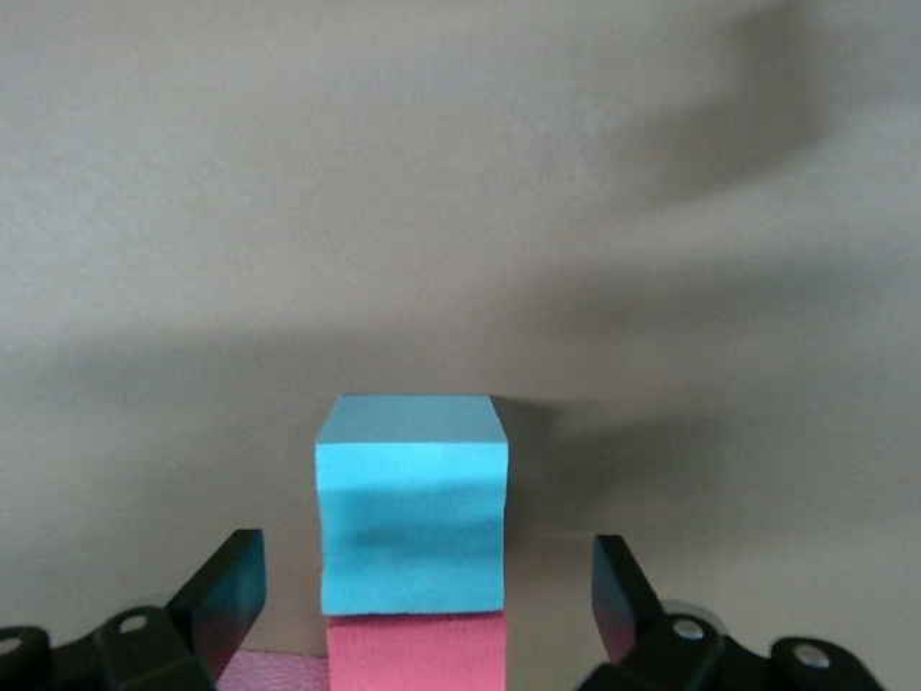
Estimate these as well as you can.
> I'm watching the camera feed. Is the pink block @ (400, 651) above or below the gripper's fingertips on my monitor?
The pink block @ (400, 651) appears below the gripper's fingertips in the camera image.
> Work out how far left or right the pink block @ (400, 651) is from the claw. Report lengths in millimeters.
That's 11 mm left.
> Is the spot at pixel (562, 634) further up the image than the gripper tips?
No.
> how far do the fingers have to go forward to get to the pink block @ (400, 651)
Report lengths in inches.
About 0.7 in.
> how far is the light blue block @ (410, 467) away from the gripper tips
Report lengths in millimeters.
It's 28 mm.
